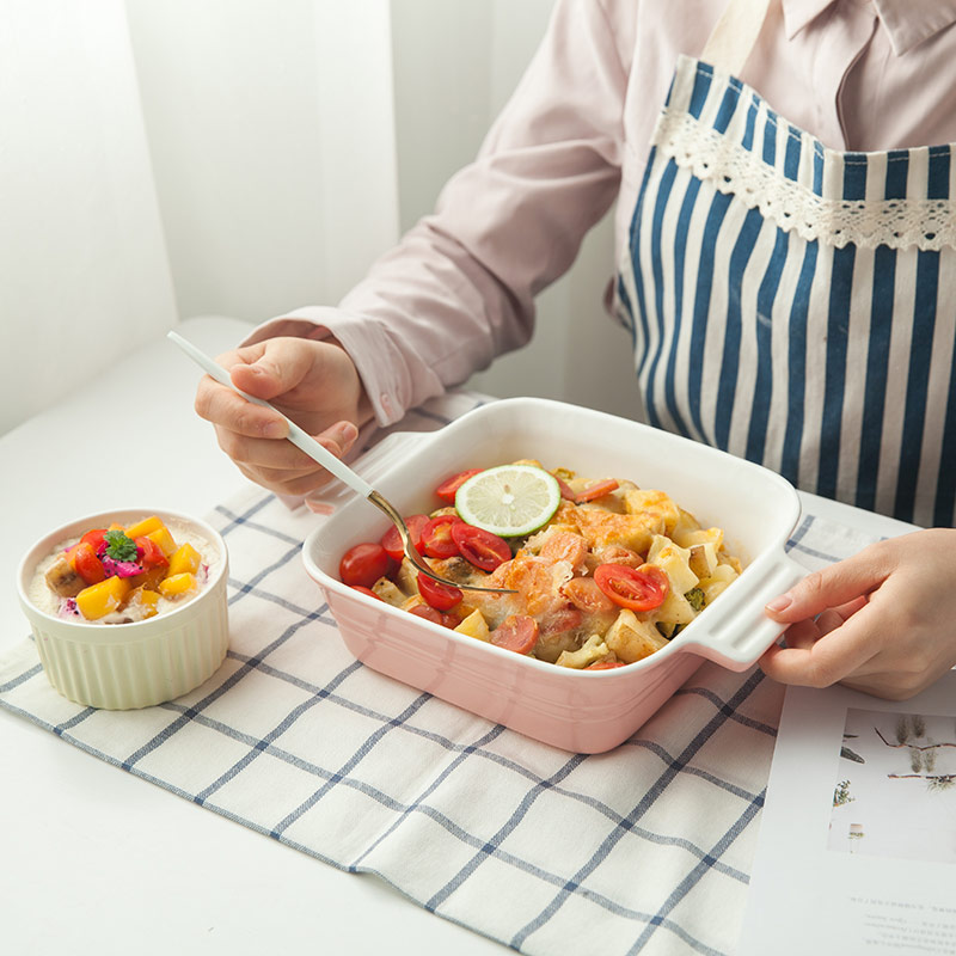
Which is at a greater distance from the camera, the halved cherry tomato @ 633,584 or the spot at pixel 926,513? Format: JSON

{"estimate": "spot at pixel 926,513"}

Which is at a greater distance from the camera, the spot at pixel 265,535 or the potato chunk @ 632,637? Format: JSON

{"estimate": "spot at pixel 265,535"}

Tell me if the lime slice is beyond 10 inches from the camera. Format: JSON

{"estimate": true}

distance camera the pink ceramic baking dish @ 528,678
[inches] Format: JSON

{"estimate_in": 29.3}

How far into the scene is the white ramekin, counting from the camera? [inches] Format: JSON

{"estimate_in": 30.6}

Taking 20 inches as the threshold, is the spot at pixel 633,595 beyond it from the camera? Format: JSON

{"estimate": true}

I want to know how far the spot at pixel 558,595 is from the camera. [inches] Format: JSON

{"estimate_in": 30.8}

